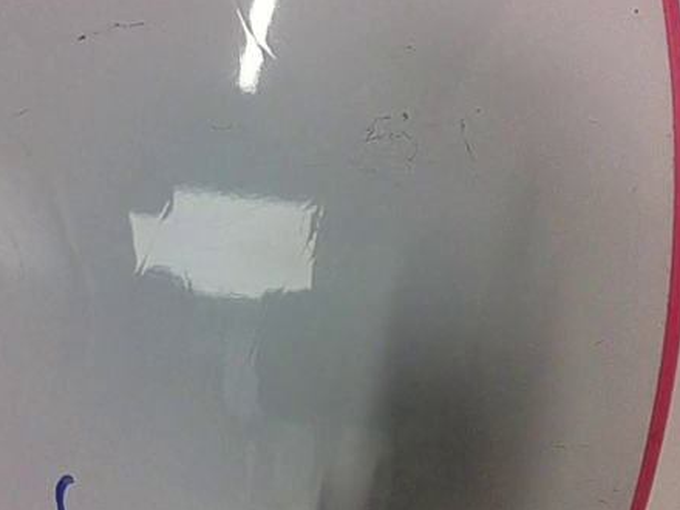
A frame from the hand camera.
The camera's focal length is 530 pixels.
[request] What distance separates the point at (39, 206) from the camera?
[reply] Around 134mm
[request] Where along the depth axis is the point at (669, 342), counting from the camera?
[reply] Around 134mm
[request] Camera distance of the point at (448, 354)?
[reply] Around 137mm
